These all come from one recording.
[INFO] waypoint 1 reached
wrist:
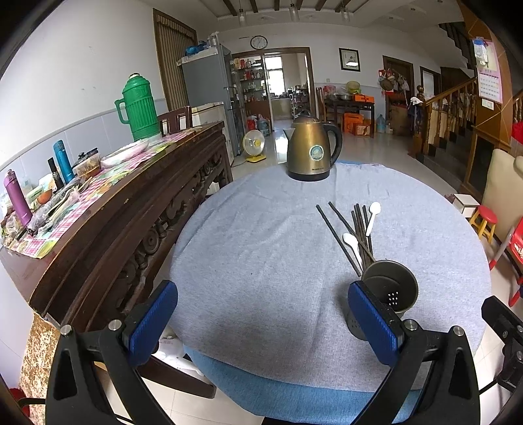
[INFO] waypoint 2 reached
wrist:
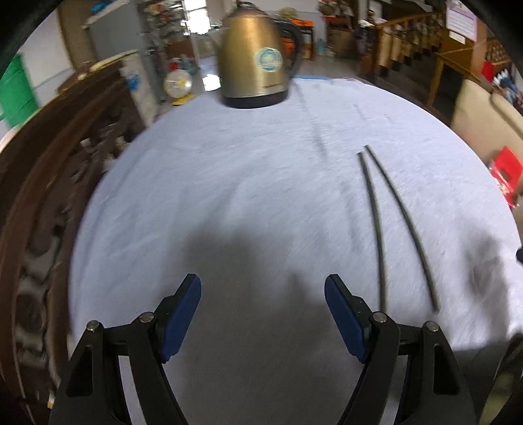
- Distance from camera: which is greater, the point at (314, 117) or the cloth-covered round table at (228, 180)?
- the point at (314, 117)
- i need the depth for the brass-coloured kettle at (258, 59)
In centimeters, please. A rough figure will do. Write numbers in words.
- twenty-eight centimetres
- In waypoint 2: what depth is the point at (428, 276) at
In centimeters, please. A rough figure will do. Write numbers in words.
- fifteen centimetres
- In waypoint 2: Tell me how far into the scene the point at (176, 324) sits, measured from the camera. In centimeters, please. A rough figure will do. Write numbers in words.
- seven centimetres
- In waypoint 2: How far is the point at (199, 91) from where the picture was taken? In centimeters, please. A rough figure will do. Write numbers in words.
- two hundred seven centimetres
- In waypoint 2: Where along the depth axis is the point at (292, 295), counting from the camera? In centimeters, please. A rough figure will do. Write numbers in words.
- sixteen centimetres
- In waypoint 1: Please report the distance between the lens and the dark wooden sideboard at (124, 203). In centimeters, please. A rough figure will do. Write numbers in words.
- thirty-one centimetres
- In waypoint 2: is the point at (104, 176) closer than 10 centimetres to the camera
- no
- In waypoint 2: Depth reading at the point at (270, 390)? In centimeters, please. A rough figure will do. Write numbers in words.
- twelve centimetres
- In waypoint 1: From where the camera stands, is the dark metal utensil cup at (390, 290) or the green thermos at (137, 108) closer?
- the dark metal utensil cup
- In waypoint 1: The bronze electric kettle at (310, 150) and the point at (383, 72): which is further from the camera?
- the point at (383, 72)
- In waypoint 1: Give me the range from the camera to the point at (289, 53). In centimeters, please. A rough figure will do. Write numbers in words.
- three hundred twenty-three centimetres
